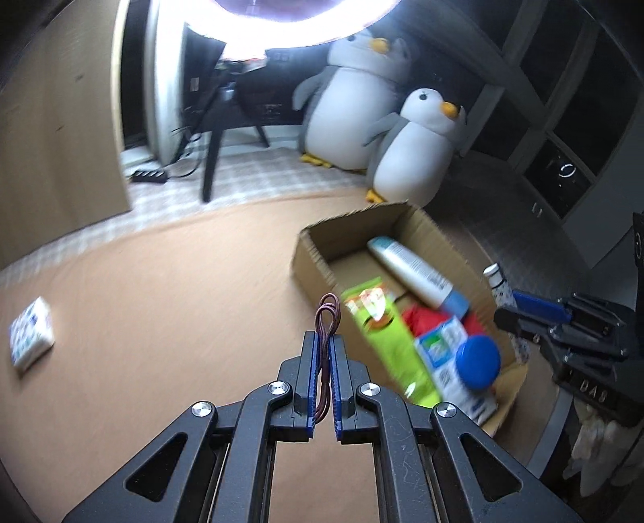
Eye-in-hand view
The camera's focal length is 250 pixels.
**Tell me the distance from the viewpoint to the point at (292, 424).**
60 mm

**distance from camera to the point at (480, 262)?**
406 mm

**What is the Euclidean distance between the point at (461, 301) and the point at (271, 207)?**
286 mm

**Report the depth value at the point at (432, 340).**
214 mm

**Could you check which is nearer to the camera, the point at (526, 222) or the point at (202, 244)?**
the point at (202, 244)

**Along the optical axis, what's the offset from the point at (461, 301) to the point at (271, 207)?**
72 mm

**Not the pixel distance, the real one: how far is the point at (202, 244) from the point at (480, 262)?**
468 mm

